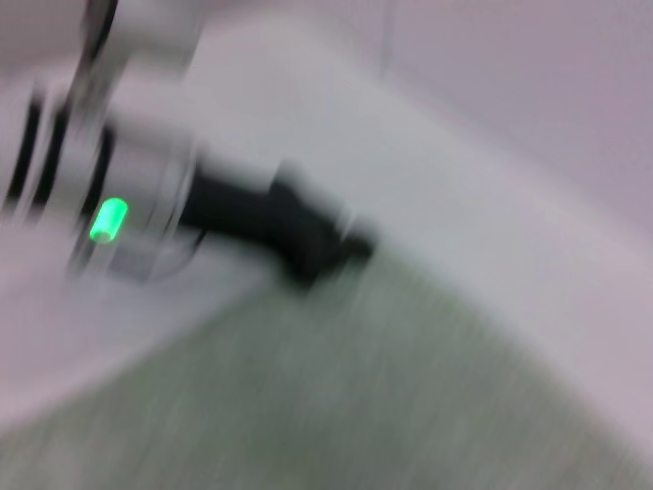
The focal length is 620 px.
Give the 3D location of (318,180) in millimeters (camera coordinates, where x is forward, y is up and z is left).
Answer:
(597, 64, 14)

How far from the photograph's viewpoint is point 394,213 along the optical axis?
0.558 m

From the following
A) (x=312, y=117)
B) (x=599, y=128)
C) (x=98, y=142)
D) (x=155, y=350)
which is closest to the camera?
(x=98, y=142)

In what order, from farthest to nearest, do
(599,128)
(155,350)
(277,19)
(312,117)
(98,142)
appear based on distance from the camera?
(277,19), (312,117), (599,128), (155,350), (98,142)

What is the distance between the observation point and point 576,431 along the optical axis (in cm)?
38.1

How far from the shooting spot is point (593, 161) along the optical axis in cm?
57.1

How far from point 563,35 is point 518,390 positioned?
1.056ft

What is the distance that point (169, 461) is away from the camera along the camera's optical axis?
350mm

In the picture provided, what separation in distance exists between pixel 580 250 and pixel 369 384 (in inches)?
9.30

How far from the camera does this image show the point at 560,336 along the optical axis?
44.3 centimetres

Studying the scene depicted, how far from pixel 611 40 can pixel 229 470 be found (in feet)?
1.458

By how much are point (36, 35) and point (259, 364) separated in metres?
0.452

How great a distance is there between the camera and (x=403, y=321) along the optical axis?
0.445 m

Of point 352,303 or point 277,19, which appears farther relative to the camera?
point 277,19

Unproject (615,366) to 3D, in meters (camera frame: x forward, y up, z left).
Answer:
(0.423, -0.082, -0.192)

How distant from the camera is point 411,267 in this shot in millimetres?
497

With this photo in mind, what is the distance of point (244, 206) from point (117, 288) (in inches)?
5.91

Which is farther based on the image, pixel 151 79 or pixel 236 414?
pixel 151 79

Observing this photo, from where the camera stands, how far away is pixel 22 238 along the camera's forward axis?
0.527 m

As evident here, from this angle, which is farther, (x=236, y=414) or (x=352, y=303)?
(x=352, y=303)

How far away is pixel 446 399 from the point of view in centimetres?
39.2

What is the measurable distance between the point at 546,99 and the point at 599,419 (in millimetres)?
315

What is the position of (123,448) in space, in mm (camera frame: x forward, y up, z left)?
(356, -115, 119)
